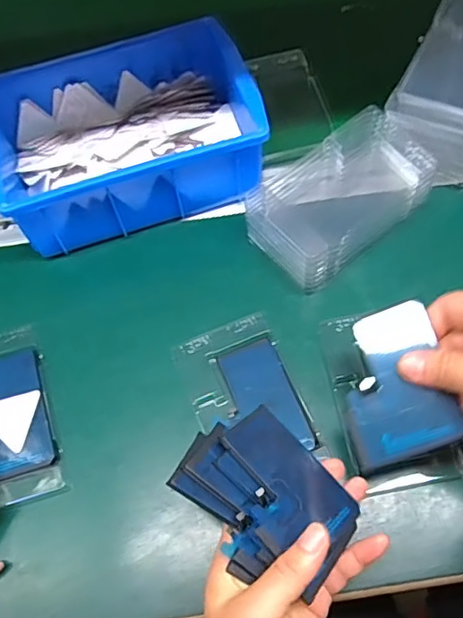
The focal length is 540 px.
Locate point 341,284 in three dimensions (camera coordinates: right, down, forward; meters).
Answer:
(0.083, -0.016, 0.405)

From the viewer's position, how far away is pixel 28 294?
1.374 ft

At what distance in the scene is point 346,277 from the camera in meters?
0.408

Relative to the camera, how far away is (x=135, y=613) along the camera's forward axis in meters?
0.312

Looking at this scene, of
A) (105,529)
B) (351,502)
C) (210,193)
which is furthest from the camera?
(210,193)

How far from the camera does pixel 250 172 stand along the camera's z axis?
0.429 m

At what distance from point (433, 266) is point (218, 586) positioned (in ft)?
0.974

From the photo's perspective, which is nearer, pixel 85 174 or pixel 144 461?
pixel 144 461

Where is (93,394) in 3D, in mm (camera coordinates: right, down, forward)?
(-98, 62, 381)

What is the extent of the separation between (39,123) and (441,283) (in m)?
0.346

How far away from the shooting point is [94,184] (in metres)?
0.402

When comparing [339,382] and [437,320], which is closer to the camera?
[437,320]

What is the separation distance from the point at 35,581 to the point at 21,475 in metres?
0.070

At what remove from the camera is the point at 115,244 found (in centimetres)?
43.7

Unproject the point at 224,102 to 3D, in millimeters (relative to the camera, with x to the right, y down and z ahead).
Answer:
(-4, -161, 467)

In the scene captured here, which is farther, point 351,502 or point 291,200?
point 291,200

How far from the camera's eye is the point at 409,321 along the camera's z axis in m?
0.326

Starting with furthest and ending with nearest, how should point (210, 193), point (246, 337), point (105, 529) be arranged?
1. point (210, 193)
2. point (246, 337)
3. point (105, 529)

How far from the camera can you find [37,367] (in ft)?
1.280

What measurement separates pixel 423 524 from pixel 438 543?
0.051 ft

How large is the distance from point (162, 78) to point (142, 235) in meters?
0.134

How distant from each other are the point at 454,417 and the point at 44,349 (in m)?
0.285

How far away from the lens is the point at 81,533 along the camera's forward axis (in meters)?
0.340
